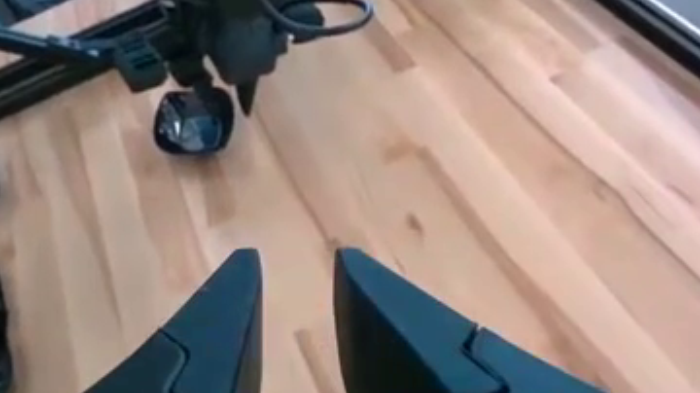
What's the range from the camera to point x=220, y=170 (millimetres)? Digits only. 607
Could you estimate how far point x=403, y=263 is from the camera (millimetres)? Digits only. 521
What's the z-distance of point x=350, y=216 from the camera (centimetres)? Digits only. 55.5
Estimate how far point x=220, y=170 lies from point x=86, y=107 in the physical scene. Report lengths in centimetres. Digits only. 21.0
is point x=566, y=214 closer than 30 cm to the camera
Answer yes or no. no
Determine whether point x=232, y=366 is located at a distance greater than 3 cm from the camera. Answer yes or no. yes
